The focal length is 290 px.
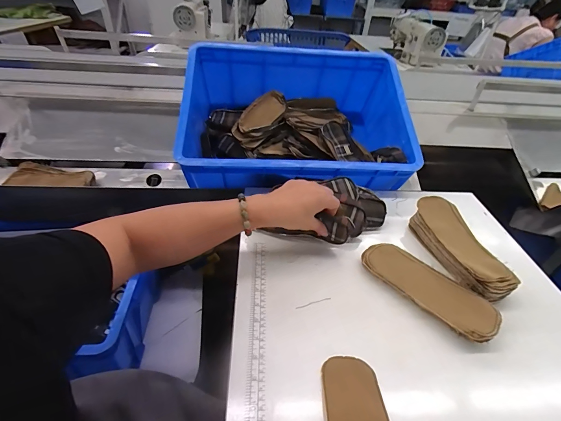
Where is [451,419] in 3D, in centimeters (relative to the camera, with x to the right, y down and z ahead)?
(19.5, 23.9, 33.6)

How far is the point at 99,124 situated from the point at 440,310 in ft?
2.981

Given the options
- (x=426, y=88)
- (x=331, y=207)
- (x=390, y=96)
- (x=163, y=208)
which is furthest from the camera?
(x=426, y=88)

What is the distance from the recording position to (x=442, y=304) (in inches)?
16.80

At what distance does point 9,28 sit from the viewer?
160.6cm

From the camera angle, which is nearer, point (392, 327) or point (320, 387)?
point (320, 387)

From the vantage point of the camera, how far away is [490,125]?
3.145 feet

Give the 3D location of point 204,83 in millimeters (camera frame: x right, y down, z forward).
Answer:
(-205, -342, 793)

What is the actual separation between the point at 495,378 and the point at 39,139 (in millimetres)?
1064

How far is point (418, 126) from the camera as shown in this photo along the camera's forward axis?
890 millimetres

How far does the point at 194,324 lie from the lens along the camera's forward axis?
2.531ft

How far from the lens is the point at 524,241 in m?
1.115

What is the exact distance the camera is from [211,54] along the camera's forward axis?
0.724 m

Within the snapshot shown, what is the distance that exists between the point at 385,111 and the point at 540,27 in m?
1.869

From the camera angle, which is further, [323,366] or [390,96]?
[390,96]

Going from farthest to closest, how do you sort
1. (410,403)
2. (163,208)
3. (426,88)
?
(426,88), (163,208), (410,403)

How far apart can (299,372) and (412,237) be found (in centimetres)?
33.4

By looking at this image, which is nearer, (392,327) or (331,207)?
(392,327)

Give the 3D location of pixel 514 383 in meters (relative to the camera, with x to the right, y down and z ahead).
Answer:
(0.292, 0.216, 0.367)

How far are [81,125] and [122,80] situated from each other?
0.588 ft

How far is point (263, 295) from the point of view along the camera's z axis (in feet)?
1.461

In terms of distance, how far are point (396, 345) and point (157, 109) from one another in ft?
2.738

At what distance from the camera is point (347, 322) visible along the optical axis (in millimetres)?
419
